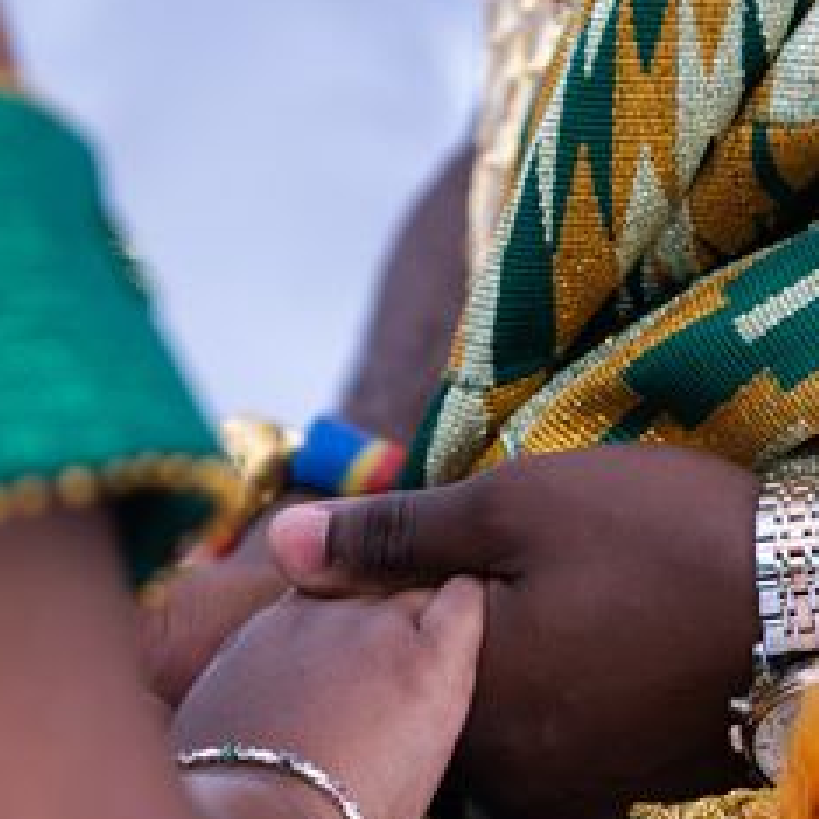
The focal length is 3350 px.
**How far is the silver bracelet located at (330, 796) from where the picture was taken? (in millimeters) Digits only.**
724

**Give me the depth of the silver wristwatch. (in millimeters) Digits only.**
806

